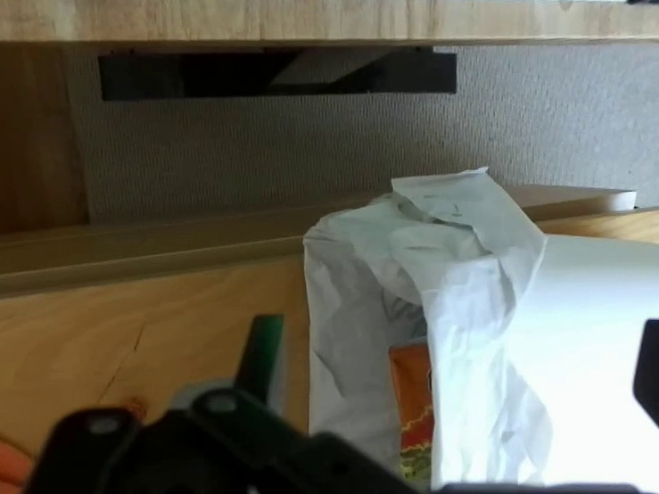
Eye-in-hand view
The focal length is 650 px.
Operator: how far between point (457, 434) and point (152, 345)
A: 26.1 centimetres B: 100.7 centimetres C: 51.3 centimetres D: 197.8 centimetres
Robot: A
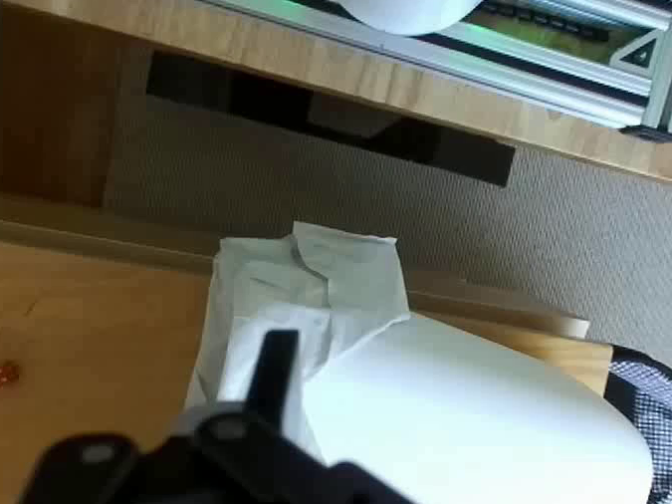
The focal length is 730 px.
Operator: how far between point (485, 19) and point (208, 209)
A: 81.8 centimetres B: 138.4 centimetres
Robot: A
